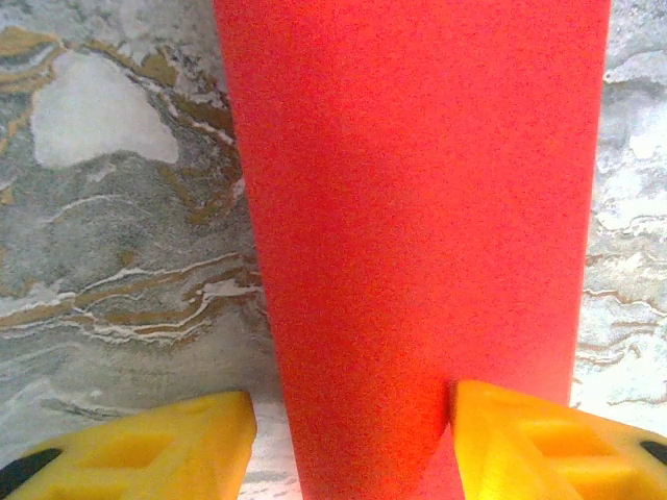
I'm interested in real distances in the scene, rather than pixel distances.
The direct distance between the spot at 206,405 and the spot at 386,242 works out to 1.8 in.
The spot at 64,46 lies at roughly 2.4 in from the camera.
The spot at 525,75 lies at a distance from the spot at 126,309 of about 3.6 in.
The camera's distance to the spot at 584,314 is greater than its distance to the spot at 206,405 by 1.7 in.
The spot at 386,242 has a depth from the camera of 3.2 in.
